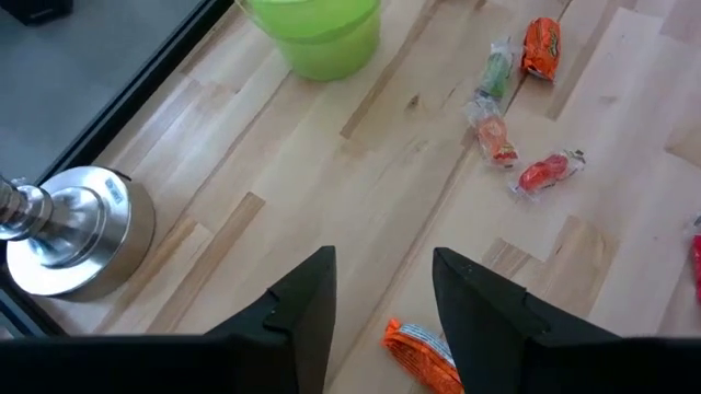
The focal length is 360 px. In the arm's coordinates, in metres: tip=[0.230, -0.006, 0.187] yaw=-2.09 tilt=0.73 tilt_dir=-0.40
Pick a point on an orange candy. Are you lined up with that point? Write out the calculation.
Orange candy: pixel (422, 350)
Where the gripper would land if lowered vertically: (391, 311)
Error right in the image ~ 0.022 m
Error up in the image ~ -0.029 m
Image right, in the arm's axes = (cos(yaw), sin(yaw)) = (cos(-2.09), sin(-2.09)) = (-0.496, -0.868)
Image up, in the arm's axes = (-sin(yaw), cos(yaw)) = (0.868, -0.496)
Move = error right * image right + error up * image up = 0.022 * (-0.496, -0.868) + (-0.029) * (0.868, -0.496) = (-0.036, -0.005) m
New position = tip + move = (0.230, -0.006) + (-0.036, -0.005) = (0.194, -0.011) m
Length of the move = sqrt((-0.036)**2 + (-0.005)**2) = 0.036 m
Lined up (within 0.02 m)? 0.036 >= 0.02, so no
